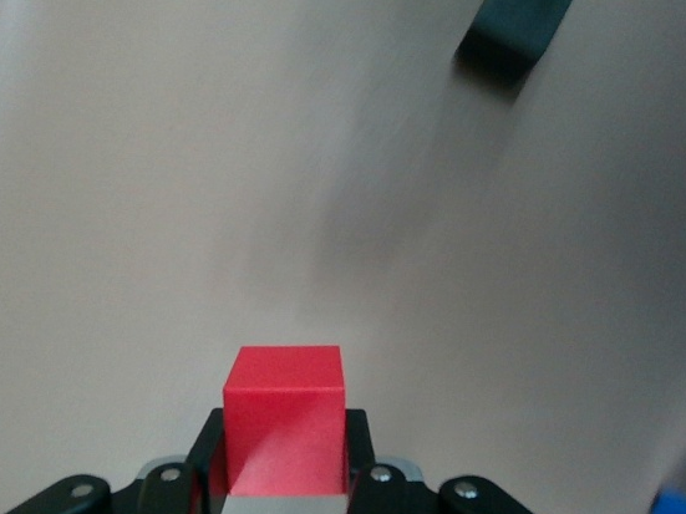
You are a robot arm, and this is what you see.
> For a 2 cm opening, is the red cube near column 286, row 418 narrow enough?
Nope
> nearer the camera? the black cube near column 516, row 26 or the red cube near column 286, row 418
The red cube
